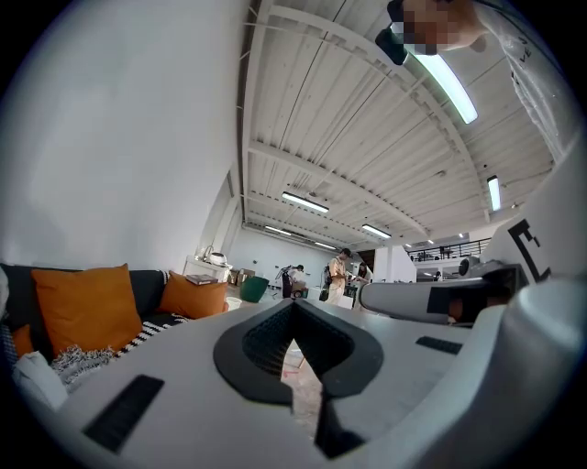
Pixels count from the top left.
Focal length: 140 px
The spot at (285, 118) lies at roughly 1689 millimeters from the camera.
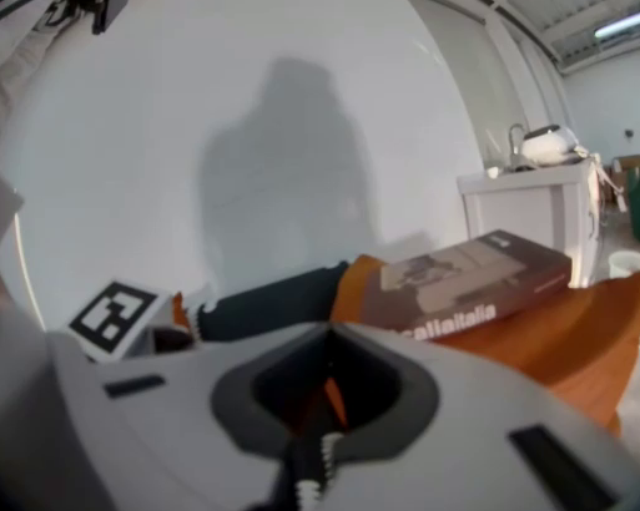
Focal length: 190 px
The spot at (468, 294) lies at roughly 161 millimeters from the camera.
